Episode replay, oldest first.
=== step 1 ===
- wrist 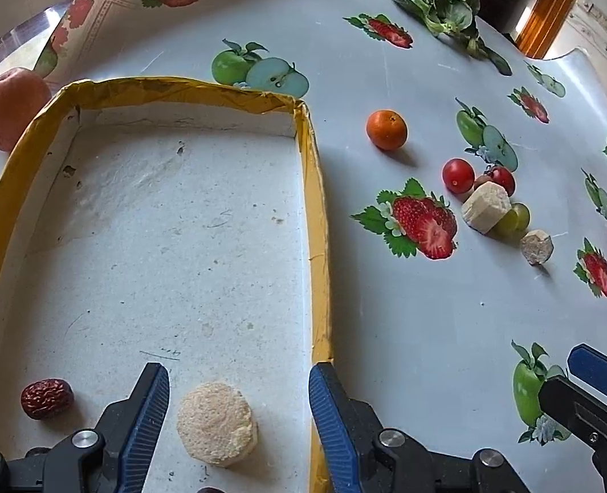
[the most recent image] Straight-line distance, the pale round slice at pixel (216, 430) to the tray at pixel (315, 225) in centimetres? ~12.0 cm
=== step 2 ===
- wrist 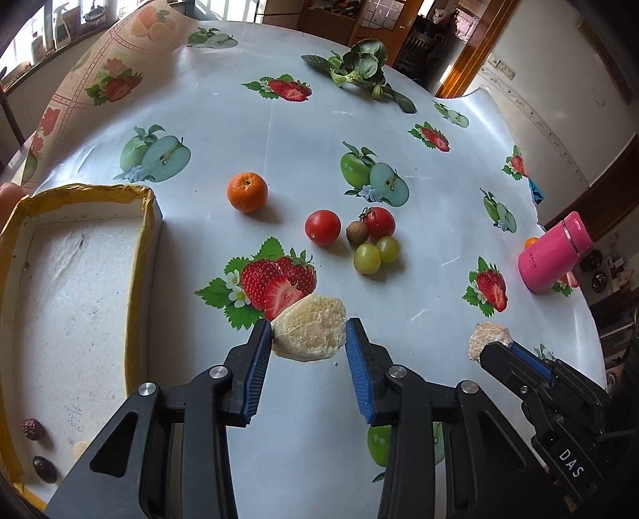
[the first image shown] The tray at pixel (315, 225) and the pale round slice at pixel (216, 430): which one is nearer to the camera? The pale round slice
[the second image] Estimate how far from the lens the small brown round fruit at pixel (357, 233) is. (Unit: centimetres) ~21.5 cm
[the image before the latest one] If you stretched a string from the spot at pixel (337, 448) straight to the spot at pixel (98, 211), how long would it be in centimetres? ~20.4 cm
